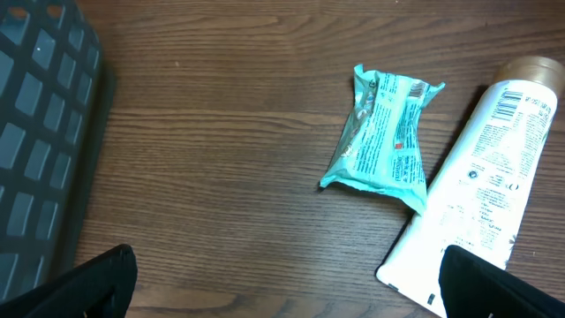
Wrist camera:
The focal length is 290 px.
Input: To line the hand up with the grey plastic basket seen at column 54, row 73, how far left or right, and how far up or down? (in centimetres)
Output: 16.2 to the left, 3.9 up
Input: Is the teal packet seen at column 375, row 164 further left than the gripper is? (Y/N)
Output: N
Input: left or right to line up w/ the white barcode label seen at column 510, row 97?
Output: right
Input: Would the jaws have to travel up or down in the wrist-cam image to be aimed directly at the white barcode label seen at column 510, row 97?
Output: up
Input: How far ahead along the tool axis is the grey plastic basket from the TCP? (in centimetres) Leave out the unit.
Output: 13.5
